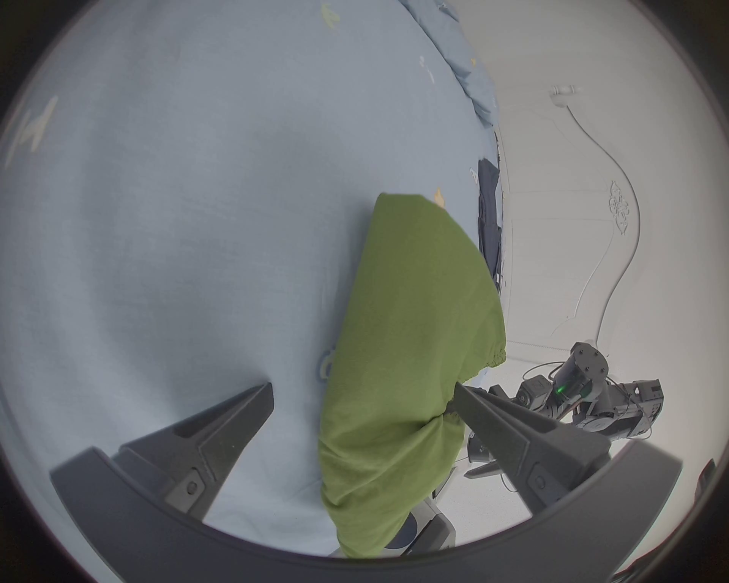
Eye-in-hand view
Checking pixel [363, 117] against pixel [251, 387], the farther from the camera turns out to be pixel [363, 117].
The depth of pixel [284, 293] is 9 cm.
Straight-line distance, pixel [500, 369] to pixel [251, 387]: 98 cm.
In camera coordinates, pixel [310, 429] has a depth of 11 cm.
The range from the camera to pixel [500, 369] is 74 cm.
distance from pixel [284, 293] to pixel [291, 248] is roughly 2 cm
Measured in 3D, the distance from pixel [310, 429] to pixel [233, 265] is 10 cm.
